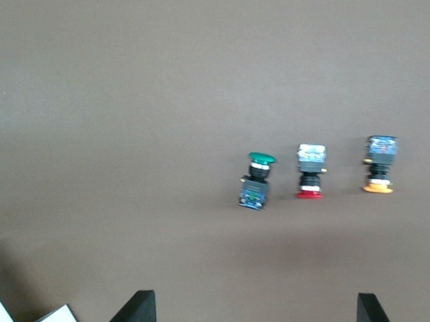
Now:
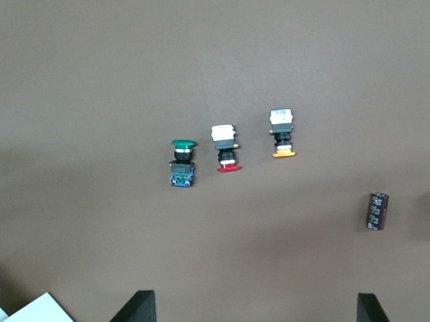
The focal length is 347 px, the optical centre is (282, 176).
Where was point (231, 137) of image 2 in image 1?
[321, 160]
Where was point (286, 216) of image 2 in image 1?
[363, 260]
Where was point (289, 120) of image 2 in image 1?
[392, 152]
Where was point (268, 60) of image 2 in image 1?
[377, 77]
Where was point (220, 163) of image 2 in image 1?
[301, 188]
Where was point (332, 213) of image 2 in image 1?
[417, 265]
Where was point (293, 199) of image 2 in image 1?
[374, 242]
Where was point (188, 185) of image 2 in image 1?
[259, 207]
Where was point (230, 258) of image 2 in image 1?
[288, 298]
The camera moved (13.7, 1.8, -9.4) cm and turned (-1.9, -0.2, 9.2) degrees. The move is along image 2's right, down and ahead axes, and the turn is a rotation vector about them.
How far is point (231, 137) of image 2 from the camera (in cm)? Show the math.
In image 1: (321, 160)
Lens distortion: small
With the camera's turn undone = (321, 160) rotated by (1.9, 0.2, -9.2) degrees = (318, 142)
Disparity in x = 318 - 231 = 87 px
Pixels from centre = 318 - 282 = 36 px
Depth = (focal length * move right - pixels from centre * move ahead) / disparity = (347 * 13.7 - 36 * (-9.4)) / 87 = (4753.9 - (-338.4)) / 87 = 5092.3 / 87 = 58.5 cm
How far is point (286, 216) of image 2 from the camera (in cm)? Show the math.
In image 1: (363, 260)
Lens distortion: small
With the camera's turn undone = (363, 260) rotated by (1.9, 0.2, -9.2) degrees = (375, 234)
Disparity in x = 375 - 286 = 89 px
Pixels from centre = 375 - 282 = 93 px
Depth = (focal length * move right - pixels from centre * move ahead) / disparity = (347 * 13.7 - 93 * (-9.4)) / 89 = (4753.9 - (-874.2)) / 89 = 5628.1 / 89 = 63.2 cm
